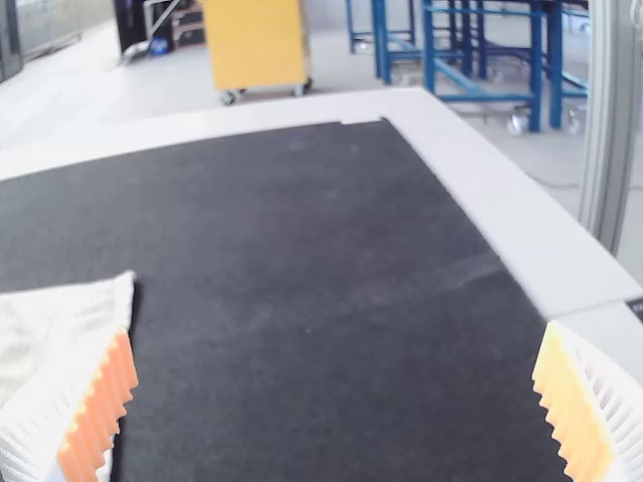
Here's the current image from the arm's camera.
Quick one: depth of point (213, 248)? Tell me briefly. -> About 55.5cm from the camera.
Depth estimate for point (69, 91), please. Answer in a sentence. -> The camera is 478.2cm from point (69, 91).
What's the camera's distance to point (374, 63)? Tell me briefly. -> Approximately 442.3cm.
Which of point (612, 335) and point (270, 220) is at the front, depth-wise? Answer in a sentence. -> Point (612, 335) is nearer.
